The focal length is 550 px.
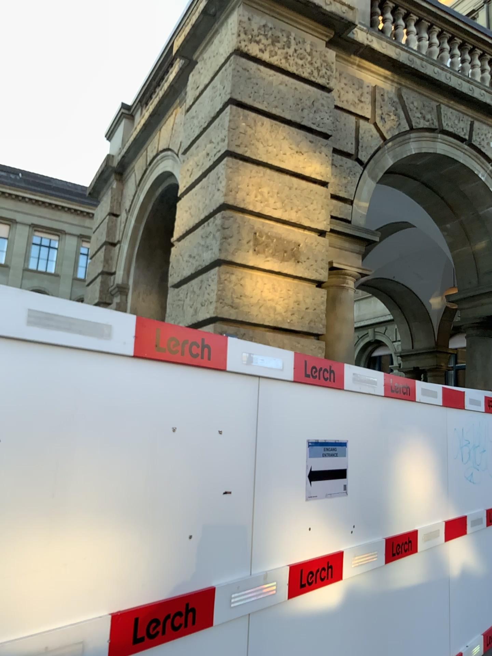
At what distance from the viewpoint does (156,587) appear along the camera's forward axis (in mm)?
1970

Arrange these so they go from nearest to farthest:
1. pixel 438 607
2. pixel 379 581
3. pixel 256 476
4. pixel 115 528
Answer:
pixel 115 528
pixel 256 476
pixel 379 581
pixel 438 607

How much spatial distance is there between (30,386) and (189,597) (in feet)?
3.38

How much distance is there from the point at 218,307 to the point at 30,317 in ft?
9.99

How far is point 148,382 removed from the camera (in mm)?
2018

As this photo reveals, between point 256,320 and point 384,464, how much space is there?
1818mm

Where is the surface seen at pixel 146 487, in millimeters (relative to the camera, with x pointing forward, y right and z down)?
(1966, -353, 592)

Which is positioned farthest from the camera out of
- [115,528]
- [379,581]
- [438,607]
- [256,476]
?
[438,607]

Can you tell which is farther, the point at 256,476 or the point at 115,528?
the point at 256,476

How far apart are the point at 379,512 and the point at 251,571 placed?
1218mm

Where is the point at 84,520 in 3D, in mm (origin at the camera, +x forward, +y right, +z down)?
(1766, -514, 639)

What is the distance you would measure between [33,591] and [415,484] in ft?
9.02

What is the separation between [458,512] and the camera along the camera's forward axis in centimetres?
429

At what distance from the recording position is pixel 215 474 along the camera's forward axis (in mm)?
2252

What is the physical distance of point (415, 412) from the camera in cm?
378

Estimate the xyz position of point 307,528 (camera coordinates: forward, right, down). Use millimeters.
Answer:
(2715, 308, 1020)

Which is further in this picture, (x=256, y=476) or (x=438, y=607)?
(x=438, y=607)

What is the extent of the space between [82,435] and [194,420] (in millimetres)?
521

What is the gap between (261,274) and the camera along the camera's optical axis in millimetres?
4875

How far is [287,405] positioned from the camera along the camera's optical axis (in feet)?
8.73

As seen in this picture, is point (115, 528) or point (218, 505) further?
point (218, 505)

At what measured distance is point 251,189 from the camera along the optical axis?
16.3 ft

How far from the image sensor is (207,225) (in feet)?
16.3
